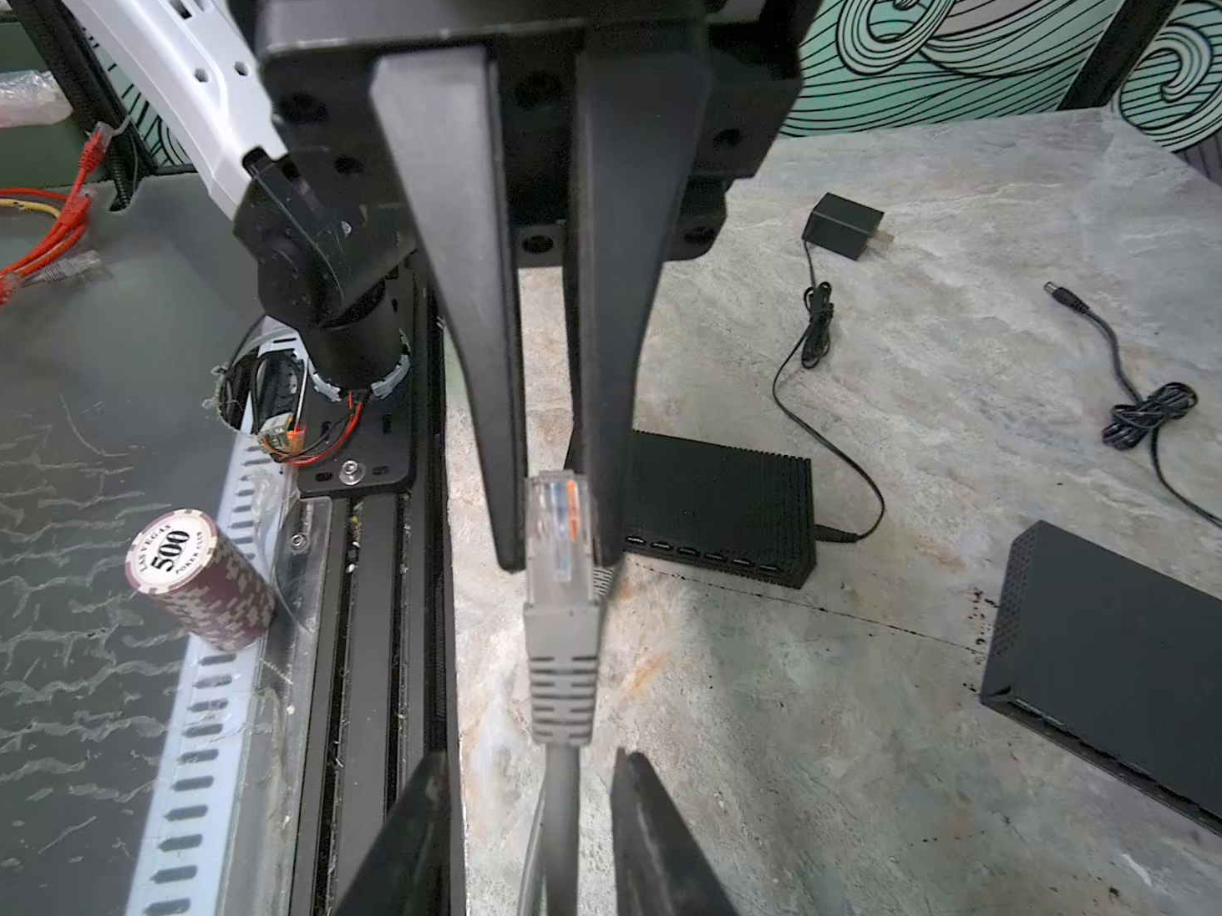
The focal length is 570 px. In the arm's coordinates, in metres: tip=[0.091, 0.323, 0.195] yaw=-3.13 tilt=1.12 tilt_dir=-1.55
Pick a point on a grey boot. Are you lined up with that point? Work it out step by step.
Grey boot: pixel (563, 662)
Where the gripper would land, going straight down: (530, 863)
Offset right in the picture ≈ 0.007 m
Offset up in the picture ≈ 0.016 m
Picture right, in the arm's axes = (cos(yaw), sin(yaw)) = (cos(-3.13), sin(-3.13)) = (-1.000, -0.012)
Picture up, in the arm's axes = (-sin(yaw), cos(yaw)) = (0.012, -1.000)
Move = offset right × picture right + offset up × picture up = 0.007 × (-1.000, -0.012) + 0.016 × (0.012, -1.000) = (-0.007, -0.016) m
New position = tip + move = (0.091, 0.323) + (-0.007, -0.016) = (0.084, 0.307) m
Distance to move = √((-0.007)² + (-0.016)²) = 0.017 m
Lined up (within 0.02 m)? 0.017 < 0.02, so yes
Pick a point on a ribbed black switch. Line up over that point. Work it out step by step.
Ribbed black switch: pixel (717, 503)
Where the gripper would land, going straight down: (530, 863)
Offset right in the picture ≈ 0.106 m
Offset up in the picture ≈ 0.154 m
Picture right, in the arm's axes = (cos(yaw), sin(yaw)) = (cos(-3.13), sin(-3.13)) = (-1.000, -0.012)
Picture up, in the arm's axes = (-sin(yaw), cos(yaw)) = (0.012, -1.000)
Move = offset right × picture right + offset up × picture up = 0.106 × (-1.000, -0.012) + 0.154 × (0.012, -1.000) = (-0.104, -0.155) m
New position = tip + move = (0.091, 0.323) + (-0.104, -0.155) = (-0.013, 0.168) m
Distance to move = √((-0.104)² + (-0.155)²) = 0.187 m
Already lined up (within 0.02 m)? 0.187 ≥ 0.02, so no
